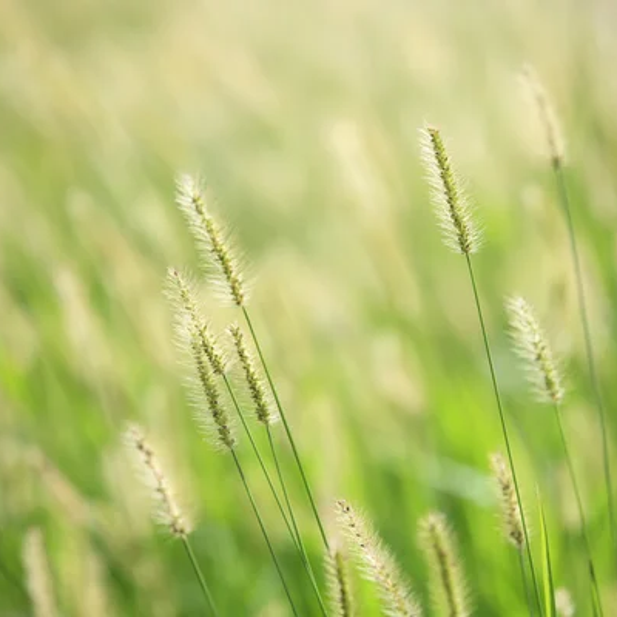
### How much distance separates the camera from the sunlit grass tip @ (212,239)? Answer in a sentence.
The estimated depth of the sunlit grass tip @ (212,239) from the camera is 58.0 cm.

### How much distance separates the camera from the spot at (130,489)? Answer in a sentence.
The estimated depth of the spot at (130,489) from the camera is 88.6 cm.

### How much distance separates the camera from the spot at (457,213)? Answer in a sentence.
The estimated depth of the spot at (457,213) from the camera is 57.9 cm.

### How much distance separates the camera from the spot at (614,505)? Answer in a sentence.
The estimated depth of the spot at (614,505) from the camera is 87.6 cm.

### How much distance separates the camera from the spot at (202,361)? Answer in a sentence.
The estimated depth of the spot at (202,361) from the camera is 56.9 cm.

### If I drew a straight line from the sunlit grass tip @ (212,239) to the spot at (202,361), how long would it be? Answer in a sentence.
The distance from the sunlit grass tip @ (212,239) to the spot at (202,361) is 5.1 cm.

